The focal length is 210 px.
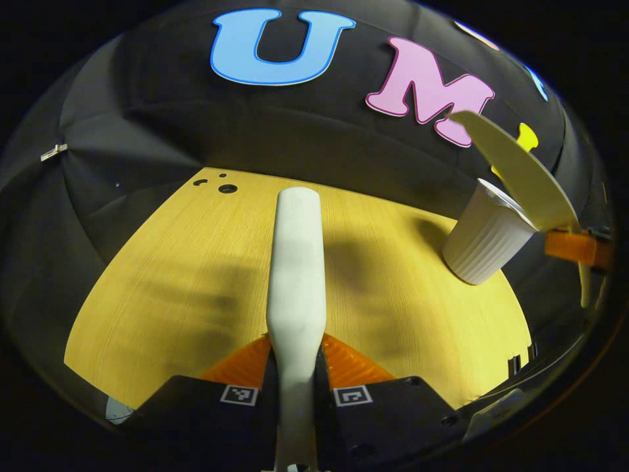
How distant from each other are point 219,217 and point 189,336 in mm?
273

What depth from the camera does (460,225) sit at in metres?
0.436

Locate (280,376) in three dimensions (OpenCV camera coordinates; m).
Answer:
(-0.017, 0.089, 0.091)

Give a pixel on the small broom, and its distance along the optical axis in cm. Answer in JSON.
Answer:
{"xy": [297, 262], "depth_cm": 12.4}

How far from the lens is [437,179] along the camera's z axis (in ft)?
1.813

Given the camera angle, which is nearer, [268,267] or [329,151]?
[268,267]

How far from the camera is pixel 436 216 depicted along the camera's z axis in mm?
655

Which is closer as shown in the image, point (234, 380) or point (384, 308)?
point (234, 380)

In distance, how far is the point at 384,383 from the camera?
2.68 inches

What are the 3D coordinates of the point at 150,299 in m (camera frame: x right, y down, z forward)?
(-0.230, 0.103, 0.217)

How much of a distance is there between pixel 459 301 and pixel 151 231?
2.153 feet

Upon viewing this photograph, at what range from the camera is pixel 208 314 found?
0.232 m

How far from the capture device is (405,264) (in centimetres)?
41.0

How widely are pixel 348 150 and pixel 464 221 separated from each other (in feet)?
1.182

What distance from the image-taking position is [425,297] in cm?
34.7

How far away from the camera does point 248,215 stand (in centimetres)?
42.3

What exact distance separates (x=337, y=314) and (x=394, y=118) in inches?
19.83

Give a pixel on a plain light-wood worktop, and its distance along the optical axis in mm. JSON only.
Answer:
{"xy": [189, 275], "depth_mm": 271}

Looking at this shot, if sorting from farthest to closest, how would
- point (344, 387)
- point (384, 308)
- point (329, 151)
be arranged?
point (329, 151), point (384, 308), point (344, 387)
